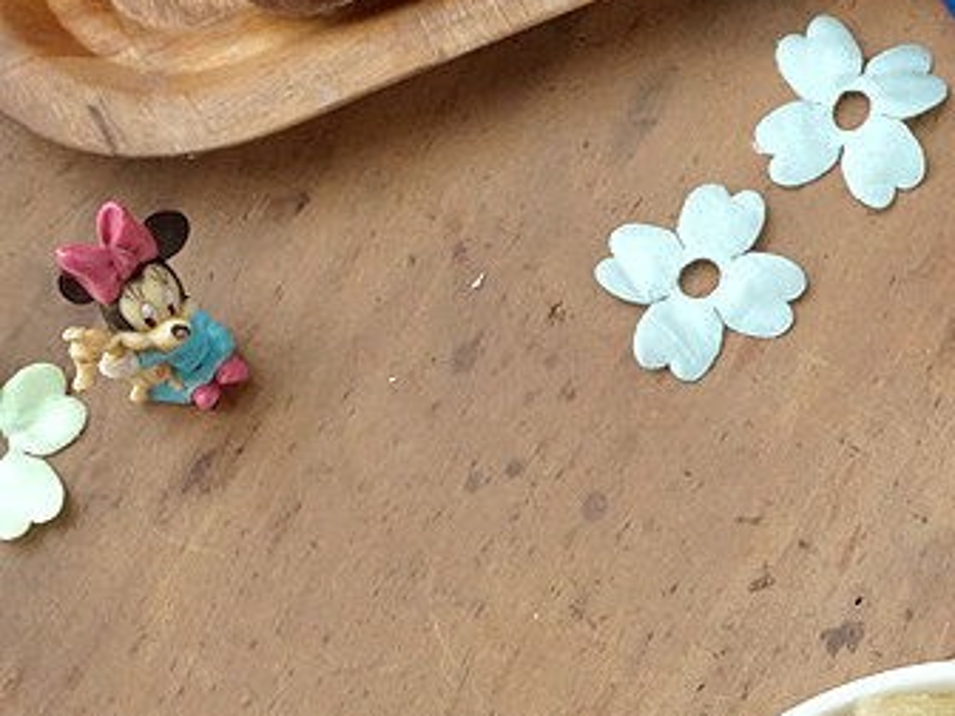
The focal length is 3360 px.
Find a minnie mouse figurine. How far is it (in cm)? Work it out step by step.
Position in the image: (143, 313)
Opposite edges: (98, 214), (200, 404)
Size in pixels = √((200 − 98)² + (404 − 214)²) = 216 px
Physical size ≈ 4.2 cm
Depth = focal length × physical size ÷ size in pixels = 3360 × 4.2 ÷ 216 = 65.3 cm
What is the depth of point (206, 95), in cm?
66.9
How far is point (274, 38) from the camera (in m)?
0.678
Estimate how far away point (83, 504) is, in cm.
67.8
